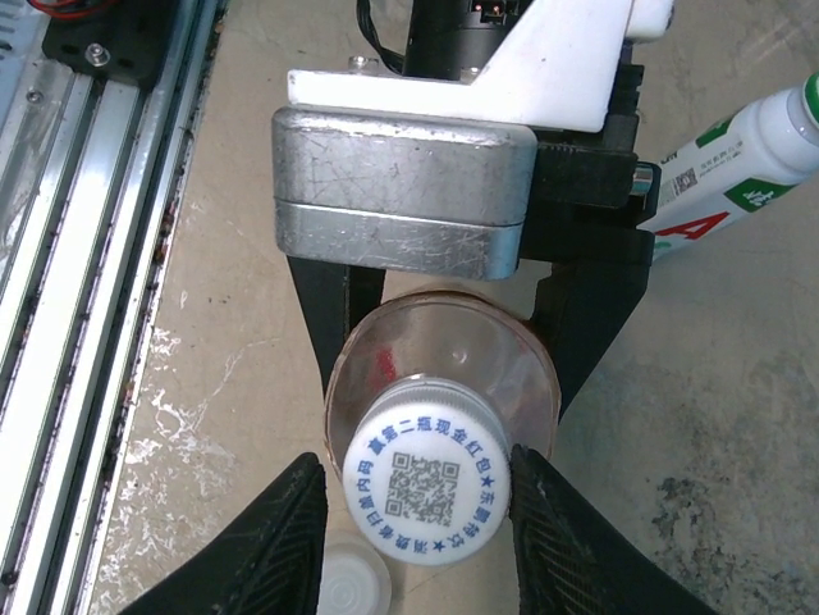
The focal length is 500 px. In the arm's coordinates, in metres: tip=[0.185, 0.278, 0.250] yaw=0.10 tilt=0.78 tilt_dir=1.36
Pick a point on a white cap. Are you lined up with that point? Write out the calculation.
White cap: pixel (429, 484)
Where the gripper would land, going straight down: (417, 475)
Offset right in the picture ~ -0.001 m
Offset up in the picture ~ -0.001 m
Picture right, in the arm's axes = (cos(yaw), sin(yaw)) = (cos(0.10), sin(0.10)) = (0.995, 0.100)
Picture up, in the arm's axes = (-sin(yaw), cos(yaw)) = (-0.100, 0.995)
Move = offset right * picture right + offset up * picture up = -0.001 * (0.995, 0.100) + (-0.001) * (-0.100, 0.995) = (-0.001, -0.001) m
Target = tip + move = (0.185, 0.278) + (-0.001, -0.001) = (0.184, 0.277) m
Length of the move = sqrt((-0.001)**2 + (-0.001)**2) = 0.001 m
Lined up (within 0.02 m)? 0.001 < 0.02, so yes
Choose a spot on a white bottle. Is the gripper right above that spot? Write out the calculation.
White bottle: pixel (730, 160)
Where the gripper would land, going straight down: (417, 475)
Offset right in the picture ~ 0.215 m
Offset up in the picture ~ 0.156 m
Picture right, in the arm's axes = (cos(yaw), sin(yaw)) = (cos(0.10), sin(0.10)) = (0.995, 0.100)
Picture up, in the arm's axes = (-sin(yaw), cos(yaw)) = (-0.100, 0.995)
Move = offset right * picture right + offset up * picture up = 0.215 * (0.995, 0.100) + 0.156 * (-0.100, 0.995) = (0.198, 0.177) m
Target = tip + move = (0.185, 0.278) + (0.198, 0.177) = (0.383, 0.455) m
Length of the move = sqrt(0.198**2 + 0.177**2) = 0.266 m
Lined up (within 0.02 m)? 0.266 >= 0.02, so no
